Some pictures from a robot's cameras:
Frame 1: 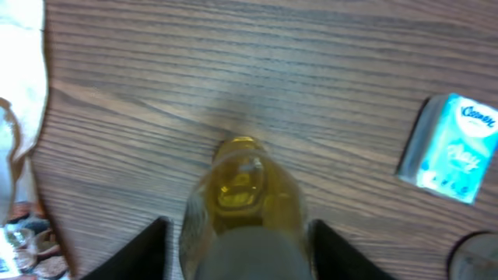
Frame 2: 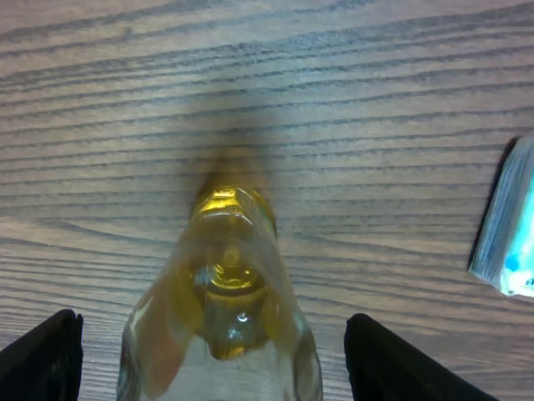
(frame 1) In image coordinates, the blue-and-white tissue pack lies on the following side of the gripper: right.
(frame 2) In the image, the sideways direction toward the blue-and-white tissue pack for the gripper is right.
